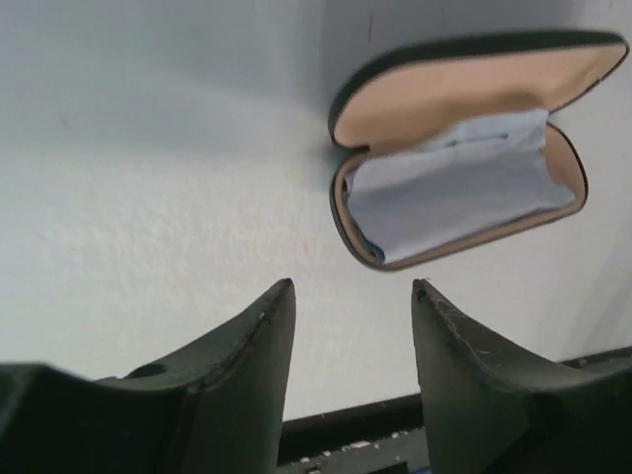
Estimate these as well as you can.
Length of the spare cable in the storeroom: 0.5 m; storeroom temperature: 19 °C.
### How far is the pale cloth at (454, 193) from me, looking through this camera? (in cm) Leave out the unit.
22.1

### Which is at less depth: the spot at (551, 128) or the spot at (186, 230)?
spot at (186, 230)

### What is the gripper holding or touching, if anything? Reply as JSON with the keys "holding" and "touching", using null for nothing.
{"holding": null, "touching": null}

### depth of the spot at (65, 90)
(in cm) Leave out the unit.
15.6

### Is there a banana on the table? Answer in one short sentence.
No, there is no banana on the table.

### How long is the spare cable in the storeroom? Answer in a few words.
0.5 m

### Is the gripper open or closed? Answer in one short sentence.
The gripper is open.

